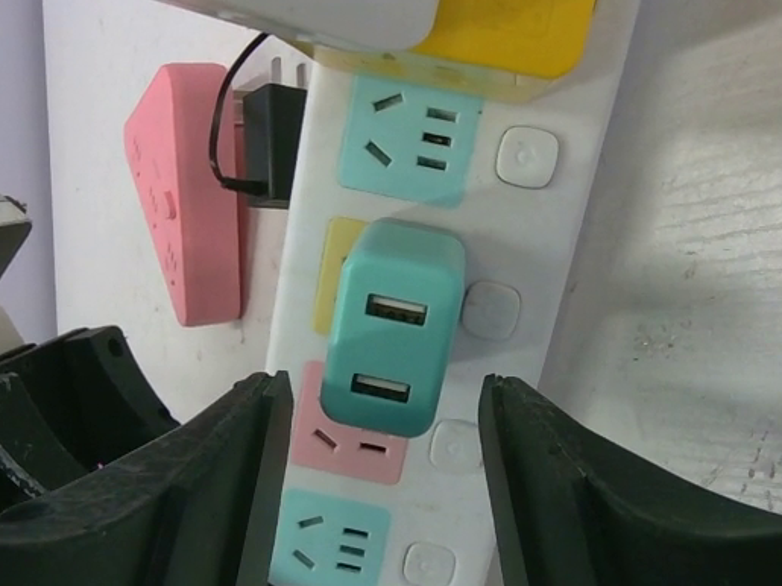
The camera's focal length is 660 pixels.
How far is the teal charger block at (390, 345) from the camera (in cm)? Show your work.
Actual span ≈ 4.9 cm
Edge pixels: (374, 430), (413, 225)
Span in pixels = √((413 - 374)² + (430 - 225)²) = 209 px
Distance from the camera = focal length · actual span / span in pixels = 660 · 4.9 / 209 = 15.5 cm
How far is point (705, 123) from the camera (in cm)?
16.9
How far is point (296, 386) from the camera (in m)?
0.18
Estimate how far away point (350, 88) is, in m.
0.16
